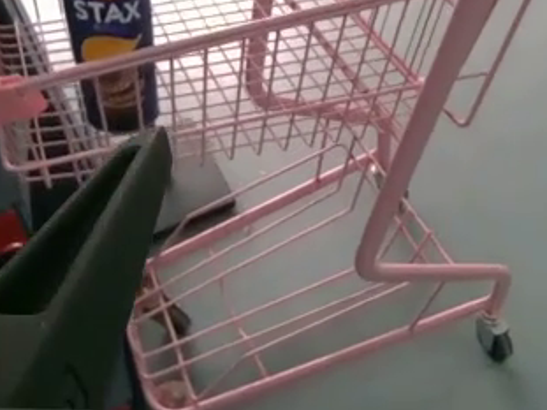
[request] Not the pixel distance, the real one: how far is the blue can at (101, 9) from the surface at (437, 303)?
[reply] Around 84.3 centimetres.
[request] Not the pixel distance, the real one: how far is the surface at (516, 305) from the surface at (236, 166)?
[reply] Around 66.3 centimetres.
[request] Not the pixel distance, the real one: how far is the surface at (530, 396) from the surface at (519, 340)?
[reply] Around 10.7 centimetres.
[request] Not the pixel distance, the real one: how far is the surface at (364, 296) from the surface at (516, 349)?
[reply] Around 29.9 centimetres.
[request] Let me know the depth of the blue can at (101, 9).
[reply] About 45.5 centimetres from the camera.
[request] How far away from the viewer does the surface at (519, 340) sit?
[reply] The camera is 105.9 centimetres from the surface at (519, 340).
